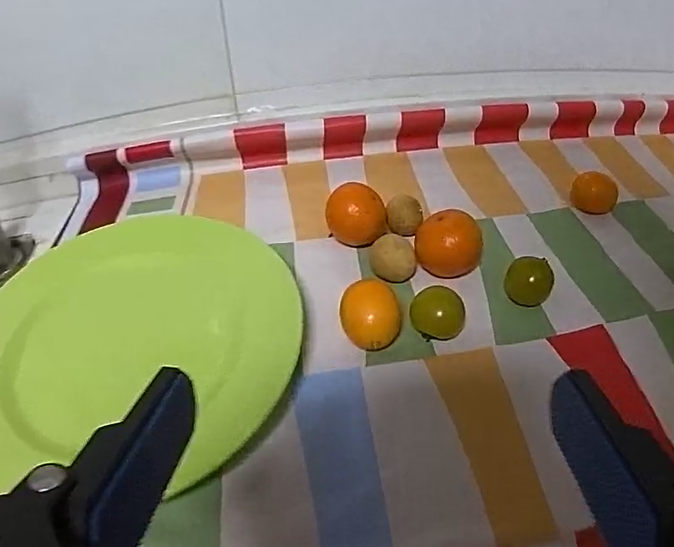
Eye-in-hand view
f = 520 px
Q1. Is point <582, 402> more remote from the camera than point <272, 296>?
A1. No.

Q2. Out of the small green fruit at <437, 311> and the striped cloth at <462, 503>, which one is the farther away?
A2. The small green fruit.

Q3. What is the distance between the camera and the green plate at <111, 336>? A rough figure will do.
A3. 0.29 m.

Q4. Distance from the green plate at <111, 336> to the striped cloth at <462, 503>? A rough figure will do.
A4. 0.22 m.

Q5. Depth reading at point <81, 104>? A rough figure will do.
A5. 0.40 m.

Q6. Report the depth value at point <424, 513>. A rough figure will do.
A6. 0.20 m.

Q7. What's the range from the camera to point <600, 30>? A rough figure will do.
A7. 0.40 m.

Q8. whether point <317, 525> is farther from the viewer than point <333, 60>
A8. No.

